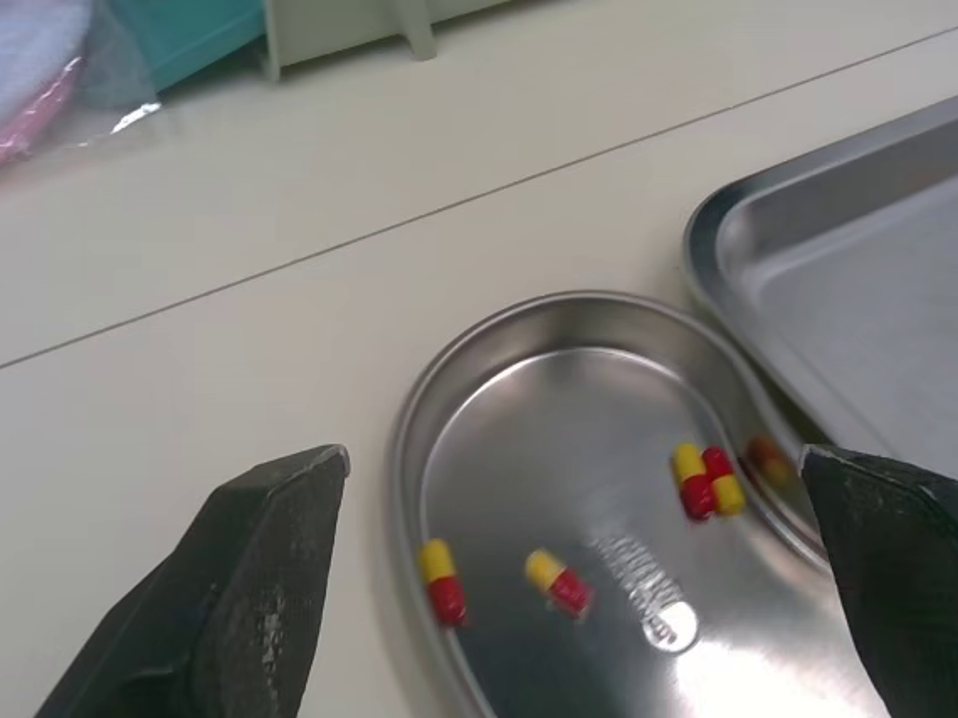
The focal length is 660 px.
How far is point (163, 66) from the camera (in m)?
0.294
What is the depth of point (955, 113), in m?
0.248
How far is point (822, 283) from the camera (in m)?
0.229
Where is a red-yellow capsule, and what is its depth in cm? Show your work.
Location: (437, 564)
Opposite edges: (428, 542), (457, 627)
Apparent size = sqrt((457 - 428)^2 + (627 - 542)^2) = 90 px
Physical size: about 2.3 cm
Depth = focal length * physical size / apparent size = 660 * 2.3 / 90 = 16.9 cm
